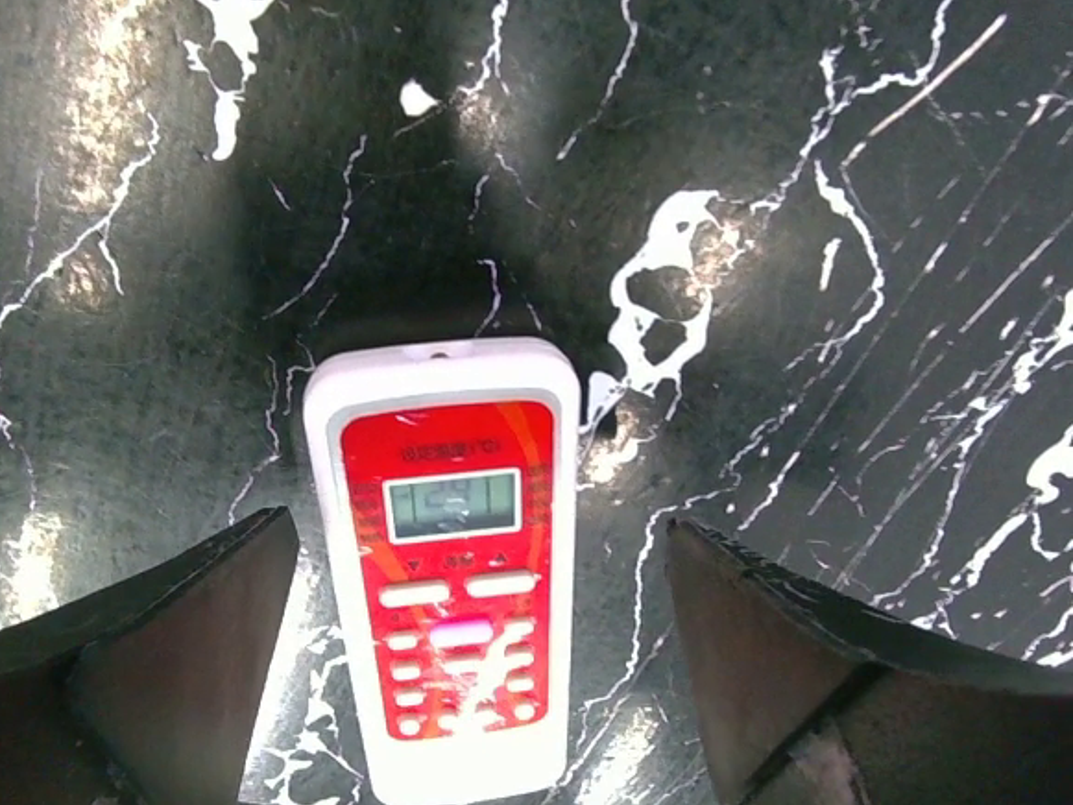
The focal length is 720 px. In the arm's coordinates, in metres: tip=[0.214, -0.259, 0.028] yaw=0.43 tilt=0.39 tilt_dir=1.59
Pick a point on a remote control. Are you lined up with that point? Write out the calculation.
Remote control: pixel (449, 573)
Where the gripper would land: (474, 521)
Gap right in the picture ≈ -0.005 m
Gap up in the picture ≈ -0.013 m
Picture right, in the arm's axes = (cos(yaw), sin(yaw)) = (cos(0.43), sin(0.43)) = (0.909, 0.417)
Picture up, in the arm's axes = (-sin(yaw), cos(yaw)) = (-0.417, 0.909)
Move = gap right · picture right + gap up · picture up = -0.005 · (0.909, 0.417) + (-0.013) · (-0.417, 0.909) = (0.001, -0.014) m
New position = tip + move = (0.214, -0.259) + (0.001, -0.014) = (0.215, -0.273) m
Length of the move = √(0.001² + (-0.014)²) = 0.014 m
Lined up (within 0.02 m)? 0.014 < 0.02, so yes
